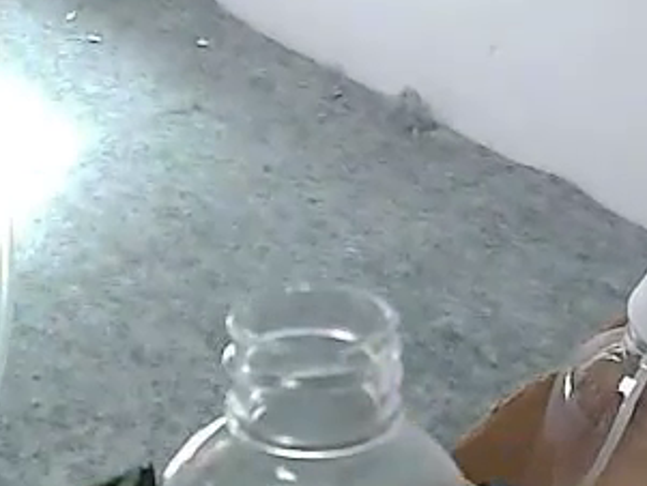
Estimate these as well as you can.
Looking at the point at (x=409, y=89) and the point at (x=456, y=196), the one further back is the point at (x=409, y=89).
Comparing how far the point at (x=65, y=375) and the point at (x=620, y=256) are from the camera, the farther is the point at (x=620, y=256).
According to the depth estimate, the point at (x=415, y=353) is 0.374 meters from the camera.
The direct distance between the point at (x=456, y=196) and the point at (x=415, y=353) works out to 0.134 meters.
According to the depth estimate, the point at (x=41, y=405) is 0.321 meters from the camera.
